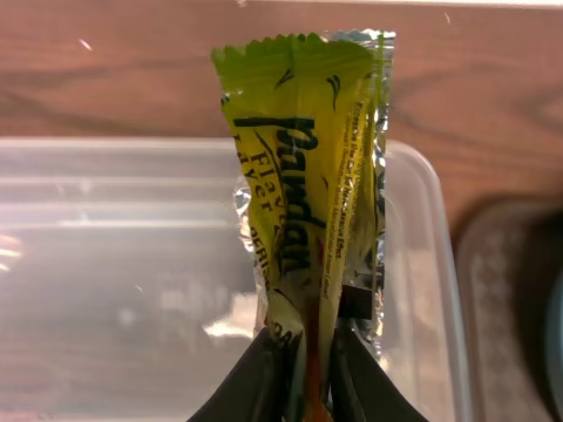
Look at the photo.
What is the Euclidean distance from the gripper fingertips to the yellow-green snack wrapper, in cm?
Around 3.3 centimeters to the yellow-green snack wrapper.

